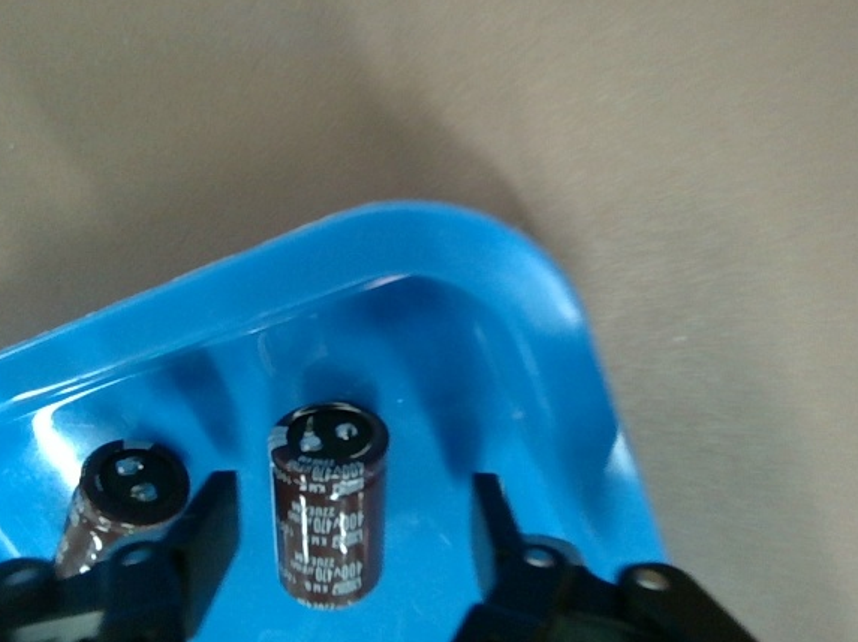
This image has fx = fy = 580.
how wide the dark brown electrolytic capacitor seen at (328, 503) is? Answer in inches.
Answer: The dark brown electrolytic capacitor seen at (328, 503): about 1.0 inches.
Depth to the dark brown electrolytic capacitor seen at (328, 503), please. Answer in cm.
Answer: The depth is 12.7 centimetres.
